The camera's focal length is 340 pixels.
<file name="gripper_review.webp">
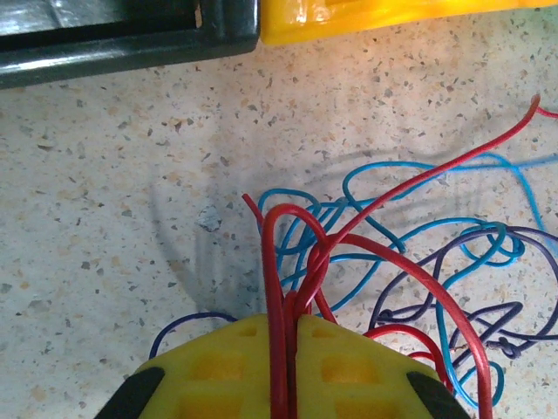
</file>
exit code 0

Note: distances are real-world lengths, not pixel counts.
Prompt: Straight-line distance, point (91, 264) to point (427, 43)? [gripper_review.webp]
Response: 148 millimeters.

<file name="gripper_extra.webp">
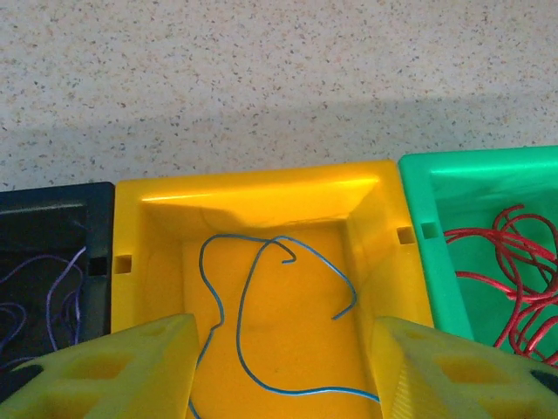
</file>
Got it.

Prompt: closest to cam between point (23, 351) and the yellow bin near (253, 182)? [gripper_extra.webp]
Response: The yellow bin near (253, 182).

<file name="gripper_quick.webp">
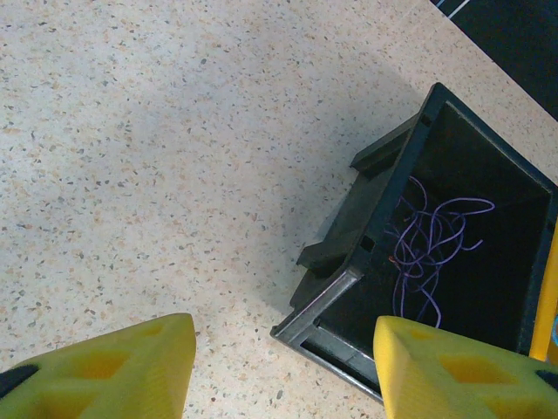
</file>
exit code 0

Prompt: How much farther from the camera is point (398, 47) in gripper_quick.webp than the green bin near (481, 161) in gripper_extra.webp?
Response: 178 millimeters.

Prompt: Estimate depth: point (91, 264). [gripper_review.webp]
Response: 104 millimeters.

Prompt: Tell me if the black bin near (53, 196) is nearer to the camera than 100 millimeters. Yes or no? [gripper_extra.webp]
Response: No.

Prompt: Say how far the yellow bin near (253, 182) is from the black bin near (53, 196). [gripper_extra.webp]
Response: 80 millimeters.

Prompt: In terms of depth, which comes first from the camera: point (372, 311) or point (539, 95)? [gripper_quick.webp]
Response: Point (372, 311).

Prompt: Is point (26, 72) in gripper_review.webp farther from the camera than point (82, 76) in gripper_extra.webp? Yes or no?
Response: No.

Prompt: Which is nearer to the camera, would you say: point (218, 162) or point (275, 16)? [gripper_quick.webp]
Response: Point (218, 162).

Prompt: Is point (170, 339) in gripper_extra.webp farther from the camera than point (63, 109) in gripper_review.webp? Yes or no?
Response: No.

